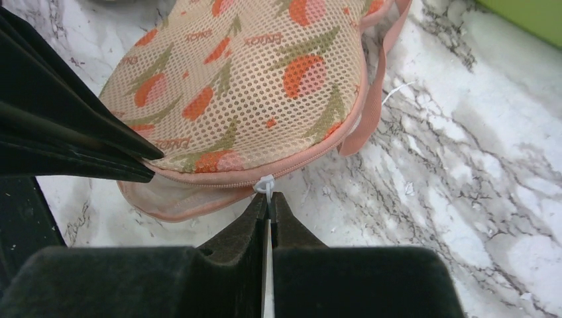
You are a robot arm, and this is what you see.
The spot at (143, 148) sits 12.2 cm from the camera.
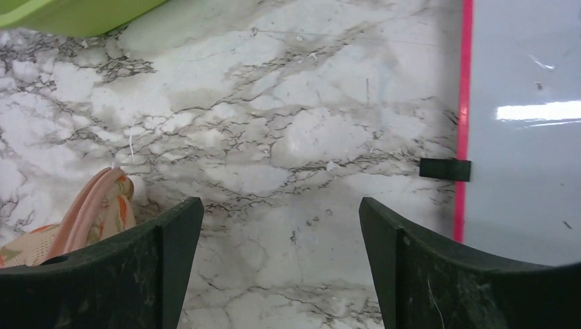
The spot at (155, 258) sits 9.7 cm from the camera.
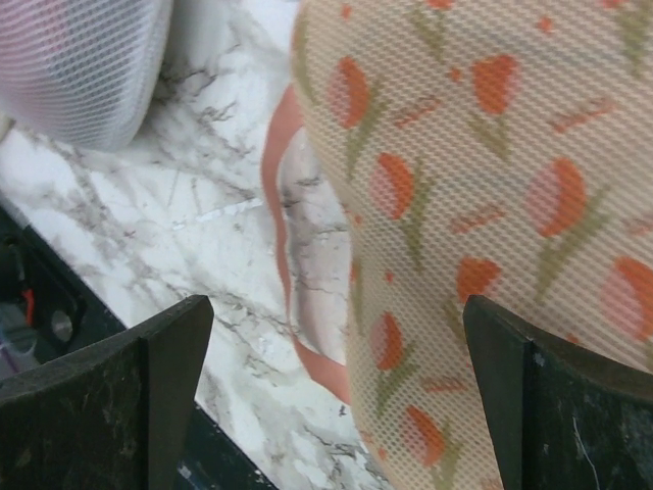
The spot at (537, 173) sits 16.0 cm from the camera.
